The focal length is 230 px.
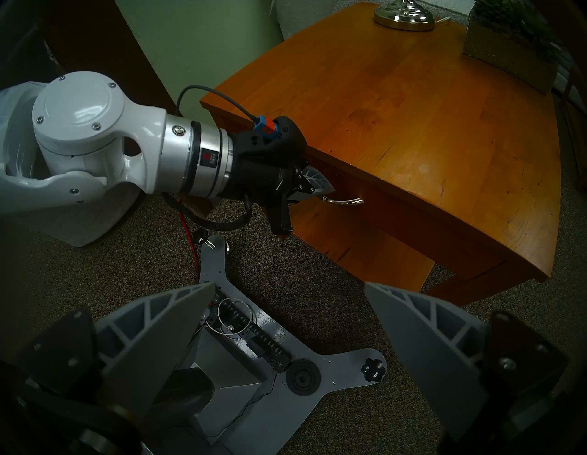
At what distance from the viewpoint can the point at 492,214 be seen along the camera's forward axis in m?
0.200

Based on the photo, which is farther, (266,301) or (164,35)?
(266,301)

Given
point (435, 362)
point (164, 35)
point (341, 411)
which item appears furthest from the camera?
point (341, 411)

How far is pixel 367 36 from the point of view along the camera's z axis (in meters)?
0.407

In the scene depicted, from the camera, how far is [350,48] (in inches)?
15.25

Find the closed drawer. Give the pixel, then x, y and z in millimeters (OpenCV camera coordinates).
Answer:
[403,206], at (135, -23, 257)

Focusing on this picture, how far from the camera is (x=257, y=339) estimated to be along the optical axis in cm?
62.4

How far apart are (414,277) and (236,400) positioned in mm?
616

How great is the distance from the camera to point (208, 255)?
2.737 feet

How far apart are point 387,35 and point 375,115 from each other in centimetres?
29.1

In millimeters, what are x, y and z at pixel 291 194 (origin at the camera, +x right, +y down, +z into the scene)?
(2, -39, 283)

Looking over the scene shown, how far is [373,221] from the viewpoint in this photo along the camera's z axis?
0.329 m

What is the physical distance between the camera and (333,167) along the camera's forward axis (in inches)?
11.50

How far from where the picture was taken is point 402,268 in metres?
0.669

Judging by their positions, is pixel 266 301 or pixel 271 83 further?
pixel 266 301

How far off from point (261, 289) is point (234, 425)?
0.436 m

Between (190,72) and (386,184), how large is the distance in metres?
0.748

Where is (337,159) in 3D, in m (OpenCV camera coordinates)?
(0.058, -0.081, 0.266)
